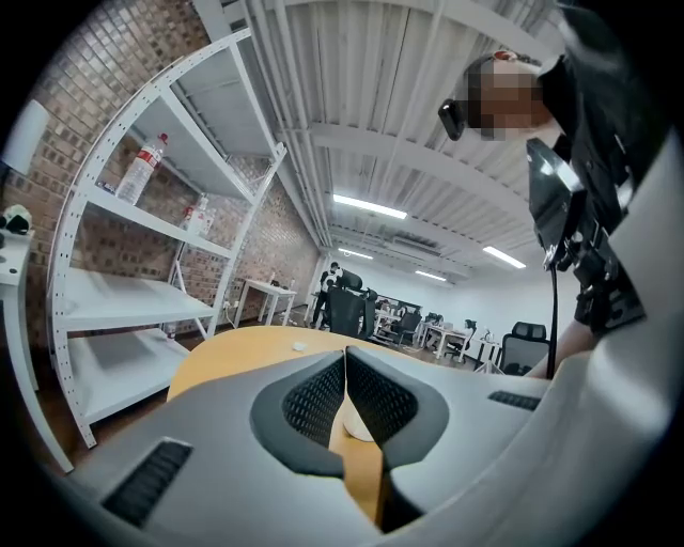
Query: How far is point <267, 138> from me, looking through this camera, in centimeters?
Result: 82.5 centimeters.
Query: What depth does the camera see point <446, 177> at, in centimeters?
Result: 153.6 centimeters.
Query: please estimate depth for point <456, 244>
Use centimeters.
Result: 304.3 centimeters.
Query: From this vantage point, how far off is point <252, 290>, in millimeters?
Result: 2256 millimeters.
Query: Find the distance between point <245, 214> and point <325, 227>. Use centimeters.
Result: 221.9 centimeters.
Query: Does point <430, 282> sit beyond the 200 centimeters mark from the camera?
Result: Yep.
